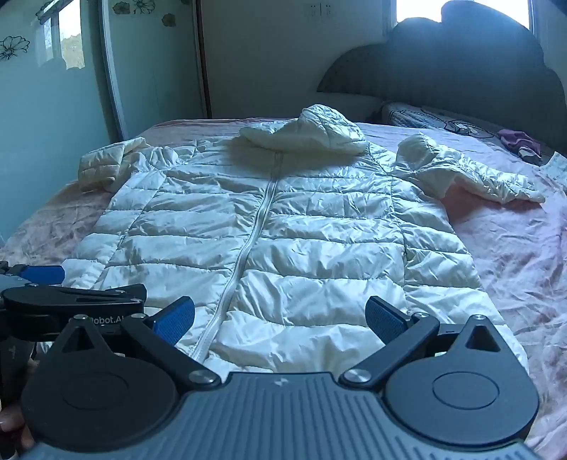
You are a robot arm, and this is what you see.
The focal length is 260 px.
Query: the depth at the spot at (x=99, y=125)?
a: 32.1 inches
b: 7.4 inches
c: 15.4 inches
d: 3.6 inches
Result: a
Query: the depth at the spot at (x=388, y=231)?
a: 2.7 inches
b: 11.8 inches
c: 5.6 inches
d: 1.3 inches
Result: b
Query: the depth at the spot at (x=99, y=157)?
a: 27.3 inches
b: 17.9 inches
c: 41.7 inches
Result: b
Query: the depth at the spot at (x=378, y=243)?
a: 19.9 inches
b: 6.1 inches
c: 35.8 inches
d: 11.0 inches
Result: d
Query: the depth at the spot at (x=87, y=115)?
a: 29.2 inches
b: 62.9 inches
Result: a
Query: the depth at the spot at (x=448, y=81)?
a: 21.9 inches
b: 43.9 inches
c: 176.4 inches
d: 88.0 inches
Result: b
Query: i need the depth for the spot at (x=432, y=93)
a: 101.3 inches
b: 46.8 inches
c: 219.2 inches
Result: b
